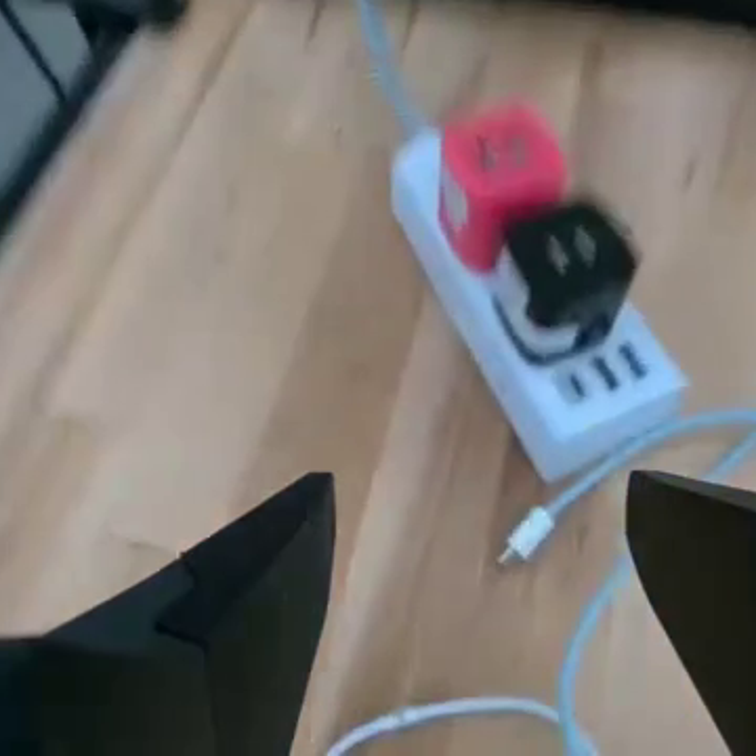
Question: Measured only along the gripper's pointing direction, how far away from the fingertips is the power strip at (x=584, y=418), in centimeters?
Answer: 9.7 cm

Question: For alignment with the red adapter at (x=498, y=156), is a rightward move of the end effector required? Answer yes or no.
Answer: Yes

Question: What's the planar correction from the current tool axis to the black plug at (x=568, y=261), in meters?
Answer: Right 0.032 m and up 0.020 m

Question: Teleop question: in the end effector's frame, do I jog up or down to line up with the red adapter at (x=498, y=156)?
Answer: Up

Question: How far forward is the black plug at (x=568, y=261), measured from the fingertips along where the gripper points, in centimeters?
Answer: 9.3 cm

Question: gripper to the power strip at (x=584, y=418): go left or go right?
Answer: Right

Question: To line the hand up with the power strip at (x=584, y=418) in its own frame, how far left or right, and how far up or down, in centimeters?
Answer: Right 4.2 cm and down 2.9 cm

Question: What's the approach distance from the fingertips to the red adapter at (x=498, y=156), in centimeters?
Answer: 12.1 cm

